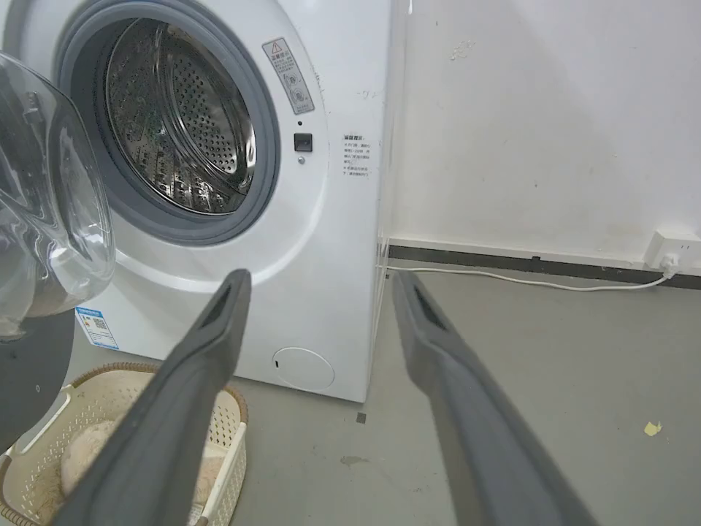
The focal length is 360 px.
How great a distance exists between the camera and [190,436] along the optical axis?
67mm

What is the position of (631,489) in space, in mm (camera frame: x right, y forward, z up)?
(427, 572, -345)

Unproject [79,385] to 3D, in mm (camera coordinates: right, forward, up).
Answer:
(-417, 509, -190)

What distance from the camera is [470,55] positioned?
2.623 feet

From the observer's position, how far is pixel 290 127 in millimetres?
423

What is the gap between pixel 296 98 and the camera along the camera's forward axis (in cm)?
40.4

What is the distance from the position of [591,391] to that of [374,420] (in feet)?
1.387

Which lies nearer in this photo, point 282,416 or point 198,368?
point 198,368

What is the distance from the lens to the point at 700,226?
90.9 cm

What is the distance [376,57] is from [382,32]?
21mm

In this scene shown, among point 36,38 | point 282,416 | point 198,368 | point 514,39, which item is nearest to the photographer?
point 198,368

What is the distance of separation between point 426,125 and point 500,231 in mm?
350

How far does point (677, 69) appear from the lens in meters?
0.751

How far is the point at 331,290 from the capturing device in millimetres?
520

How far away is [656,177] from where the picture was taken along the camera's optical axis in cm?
86.9

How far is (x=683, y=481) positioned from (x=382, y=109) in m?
0.722

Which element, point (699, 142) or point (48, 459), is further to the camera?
point (699, 142)

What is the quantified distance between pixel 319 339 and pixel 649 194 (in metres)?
0.859

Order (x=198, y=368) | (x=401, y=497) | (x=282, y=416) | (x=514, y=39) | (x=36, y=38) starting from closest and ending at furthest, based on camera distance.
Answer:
1. (x=198, y=368)
2. (x=36, y=38)
3. (x=401, y=497)
4. (x=282, y=416)
5. (x=514, y=39)

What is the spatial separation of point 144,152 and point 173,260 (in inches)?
7.50

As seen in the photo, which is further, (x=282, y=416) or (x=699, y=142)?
(x=699, y=142)

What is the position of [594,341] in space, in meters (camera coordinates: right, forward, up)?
(0.535, 0.839, -0.172)

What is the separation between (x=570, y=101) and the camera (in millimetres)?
816
